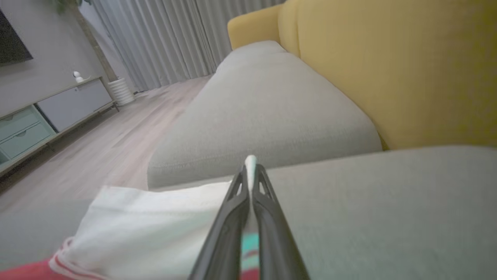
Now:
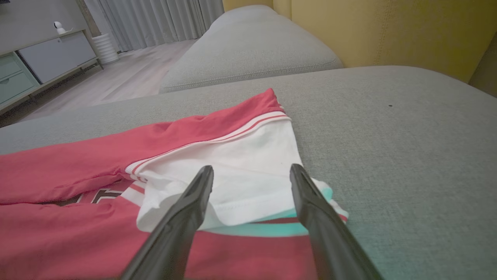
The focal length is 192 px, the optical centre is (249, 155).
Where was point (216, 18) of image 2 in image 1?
[223, 57]
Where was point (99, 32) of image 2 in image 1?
[116, 77]
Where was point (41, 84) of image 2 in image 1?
[57, 133]
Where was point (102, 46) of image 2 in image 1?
[118, 89]
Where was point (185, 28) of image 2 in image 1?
[196, 67]
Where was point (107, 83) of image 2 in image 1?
[120, 127]
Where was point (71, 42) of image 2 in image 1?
[88, 90]
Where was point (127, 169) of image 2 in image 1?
out of view
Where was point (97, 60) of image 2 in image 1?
[113, 103]
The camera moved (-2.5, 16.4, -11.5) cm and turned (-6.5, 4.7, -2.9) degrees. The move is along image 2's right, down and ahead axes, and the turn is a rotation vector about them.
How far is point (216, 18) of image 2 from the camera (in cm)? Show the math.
Same point in image 1: (223, 57)
Lens distortion: small
Without the rotation = (223, 57) rotated by (6.5, -4.7, 2.9) degrees = (210, 24)
Parallax in x = 210 - 216 = -6 px, too small to triangulate
Depth by eye ≈ 304.5 cm
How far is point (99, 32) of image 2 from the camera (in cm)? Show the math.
Same point in image 1: (116, 77)
Lens distortion: too large to triangulate
Depth by eye ≈ 262.5 cm
